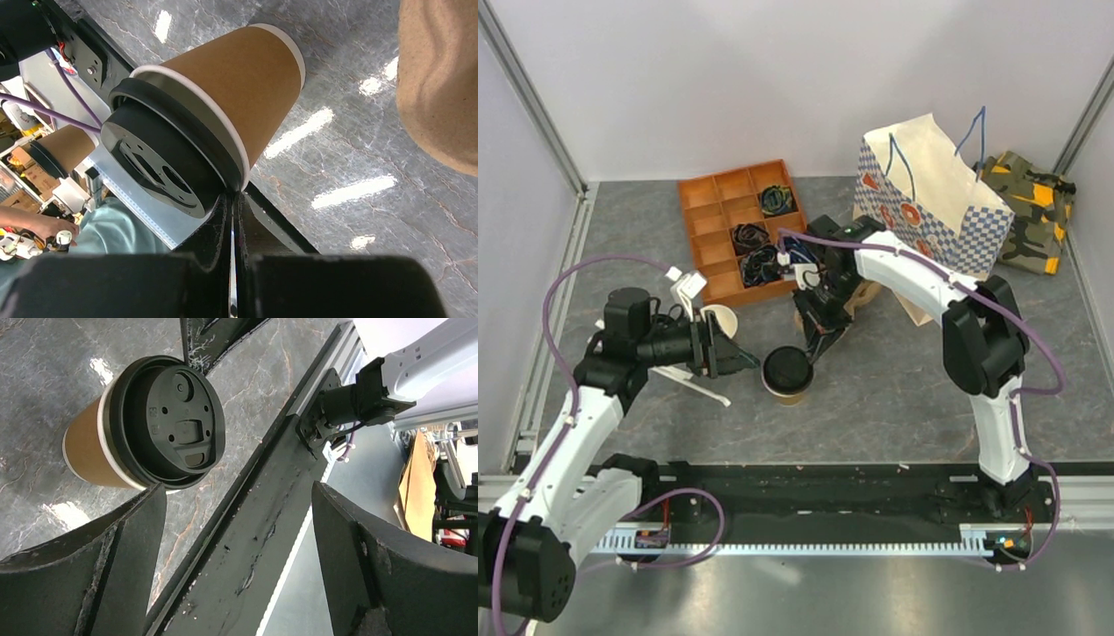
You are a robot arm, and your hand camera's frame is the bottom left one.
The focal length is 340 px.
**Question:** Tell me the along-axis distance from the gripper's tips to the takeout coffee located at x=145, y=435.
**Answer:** Roughly 0.05 meters.

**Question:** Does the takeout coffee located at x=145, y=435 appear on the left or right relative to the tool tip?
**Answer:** Left.

